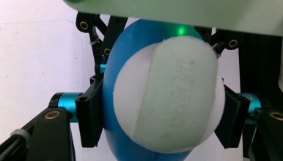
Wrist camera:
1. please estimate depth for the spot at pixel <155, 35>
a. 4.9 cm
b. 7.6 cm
b
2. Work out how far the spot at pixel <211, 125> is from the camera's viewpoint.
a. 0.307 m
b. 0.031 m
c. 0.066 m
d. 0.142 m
c
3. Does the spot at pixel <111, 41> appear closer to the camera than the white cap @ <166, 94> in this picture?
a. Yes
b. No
b
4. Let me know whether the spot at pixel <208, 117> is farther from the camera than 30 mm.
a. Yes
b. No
a
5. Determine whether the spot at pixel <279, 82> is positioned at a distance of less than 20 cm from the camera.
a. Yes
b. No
b
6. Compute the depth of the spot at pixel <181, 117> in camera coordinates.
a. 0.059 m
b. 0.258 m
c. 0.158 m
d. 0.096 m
a
